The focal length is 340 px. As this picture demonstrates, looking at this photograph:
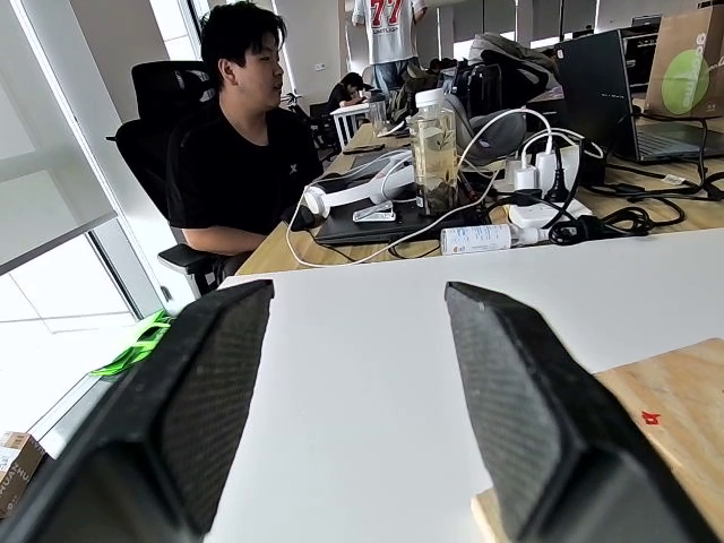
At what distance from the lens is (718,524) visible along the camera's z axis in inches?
6.12

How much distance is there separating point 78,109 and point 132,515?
1629mm

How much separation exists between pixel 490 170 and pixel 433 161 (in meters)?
0.156

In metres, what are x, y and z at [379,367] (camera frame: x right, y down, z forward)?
(0.019, 0.083, 0.329)

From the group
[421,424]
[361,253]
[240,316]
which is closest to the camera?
[240,316]

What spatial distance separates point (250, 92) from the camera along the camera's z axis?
0.943 metres

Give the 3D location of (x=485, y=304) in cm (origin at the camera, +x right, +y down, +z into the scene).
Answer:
(2.7, 0.5, 7.4)

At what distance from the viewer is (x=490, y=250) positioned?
1.536ft

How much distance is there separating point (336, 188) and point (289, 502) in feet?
1.929

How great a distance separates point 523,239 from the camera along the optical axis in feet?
1.551

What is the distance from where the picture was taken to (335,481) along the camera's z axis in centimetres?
24.1

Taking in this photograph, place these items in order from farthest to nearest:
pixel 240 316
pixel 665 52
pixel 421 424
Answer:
pixel 665 52, pixel 421 424, pixel 240 316

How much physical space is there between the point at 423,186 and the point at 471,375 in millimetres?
503

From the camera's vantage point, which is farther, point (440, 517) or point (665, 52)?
point (665, 52)

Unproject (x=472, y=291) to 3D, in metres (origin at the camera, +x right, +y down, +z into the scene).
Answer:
(0.029, 0.003, 0.088)

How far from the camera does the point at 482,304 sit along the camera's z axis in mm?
75

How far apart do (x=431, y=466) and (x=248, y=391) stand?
0.655 feet

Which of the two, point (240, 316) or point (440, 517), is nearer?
point (240, 316)

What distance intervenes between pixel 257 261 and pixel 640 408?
0.574 metres

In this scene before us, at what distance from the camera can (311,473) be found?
0.820 feet

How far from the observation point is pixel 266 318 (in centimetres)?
9.6

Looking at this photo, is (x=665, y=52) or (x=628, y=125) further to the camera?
(x=665, y=52)

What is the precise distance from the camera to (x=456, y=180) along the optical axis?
1.783 feet
